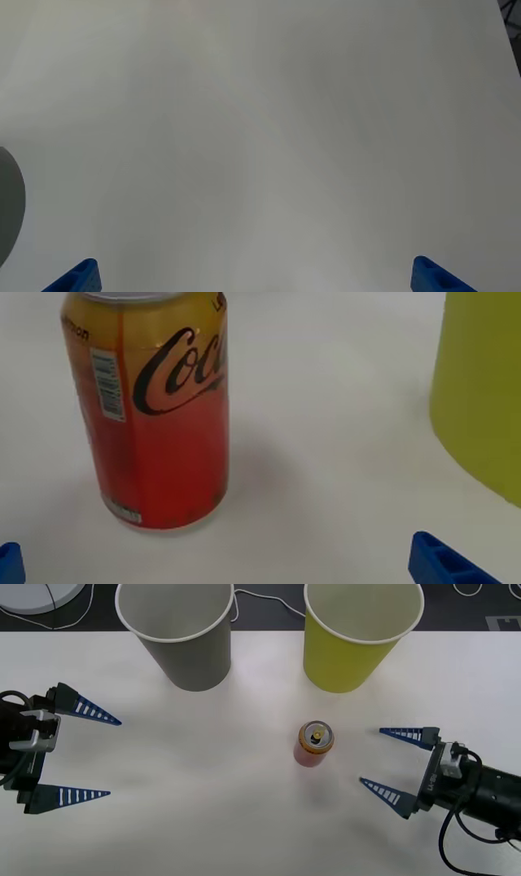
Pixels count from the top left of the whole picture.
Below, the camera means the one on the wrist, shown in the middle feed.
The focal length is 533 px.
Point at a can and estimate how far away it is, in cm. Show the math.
Location: (149, 389)
Edges: (76, 387), (226, 384)
Apparent span = √((226 − 76)² + (387 − 384)²) = 150 px
Real span ≈ 6.1 cm
Depth = focal length × real span ÷ apparent span = 533 × 6.1 ÷ 150 = 21.7 cm
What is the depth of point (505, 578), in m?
0.23
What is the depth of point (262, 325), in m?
0.42
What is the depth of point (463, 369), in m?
0.27
